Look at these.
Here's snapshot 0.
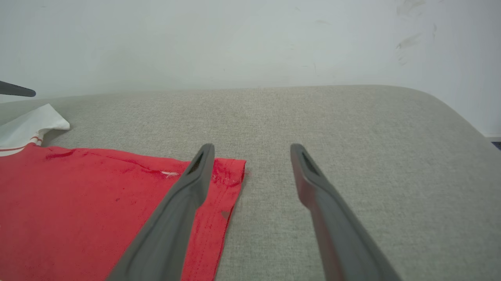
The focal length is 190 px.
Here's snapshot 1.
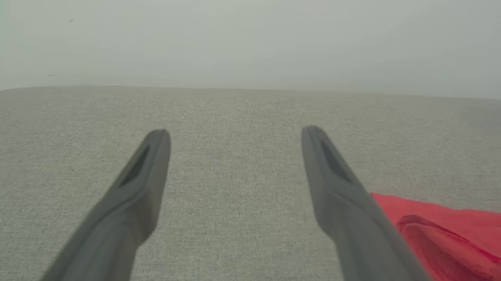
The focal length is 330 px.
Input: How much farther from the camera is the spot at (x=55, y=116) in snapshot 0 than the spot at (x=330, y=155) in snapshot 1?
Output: 0.193 m
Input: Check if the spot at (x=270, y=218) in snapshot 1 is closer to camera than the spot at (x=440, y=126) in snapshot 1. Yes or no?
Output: Yes
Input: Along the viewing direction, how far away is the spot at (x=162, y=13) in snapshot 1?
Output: Approximately 0.589 m
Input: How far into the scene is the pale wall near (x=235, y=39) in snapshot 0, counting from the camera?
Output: Approximately 0.453 m
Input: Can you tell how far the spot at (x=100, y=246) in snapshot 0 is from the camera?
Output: Approximately 0.152 m
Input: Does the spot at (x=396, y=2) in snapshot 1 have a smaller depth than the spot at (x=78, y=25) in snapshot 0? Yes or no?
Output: No
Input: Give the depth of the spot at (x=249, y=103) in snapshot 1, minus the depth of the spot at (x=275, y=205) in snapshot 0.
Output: 0.276 m
